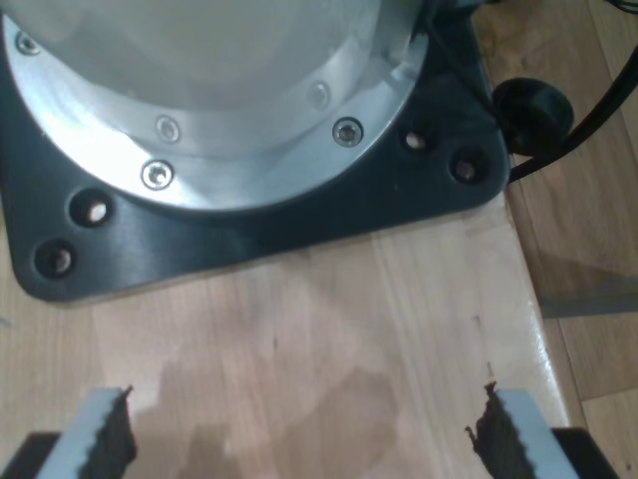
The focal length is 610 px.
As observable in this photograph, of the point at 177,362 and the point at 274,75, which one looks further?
the point at 177,362

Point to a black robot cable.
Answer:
(596, 121)

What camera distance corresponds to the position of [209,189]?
16.5 cm

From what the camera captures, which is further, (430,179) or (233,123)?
(430,179)

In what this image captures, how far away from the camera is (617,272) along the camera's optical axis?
887mm

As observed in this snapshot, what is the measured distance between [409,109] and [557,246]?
2.555ft

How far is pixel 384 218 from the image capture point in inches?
6.92

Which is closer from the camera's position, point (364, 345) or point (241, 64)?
point (241, 64)

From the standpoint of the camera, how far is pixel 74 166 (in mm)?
175

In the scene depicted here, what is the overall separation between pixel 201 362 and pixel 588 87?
0.94 m

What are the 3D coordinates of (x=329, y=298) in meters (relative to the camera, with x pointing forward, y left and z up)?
(0.176, -0.003, -0.016)

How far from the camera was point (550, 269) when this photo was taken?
88.5 cm

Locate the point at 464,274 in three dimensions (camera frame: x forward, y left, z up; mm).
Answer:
(178, -42, -9)

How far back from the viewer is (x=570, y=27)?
0.96 m

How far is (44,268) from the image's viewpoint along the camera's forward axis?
0.17 m

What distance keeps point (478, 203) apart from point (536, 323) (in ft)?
0.13

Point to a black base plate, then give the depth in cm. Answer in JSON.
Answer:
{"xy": [250, 240], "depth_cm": 17.5}

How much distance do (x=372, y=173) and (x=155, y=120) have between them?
2.44 inches

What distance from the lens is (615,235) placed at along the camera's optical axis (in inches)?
35.21
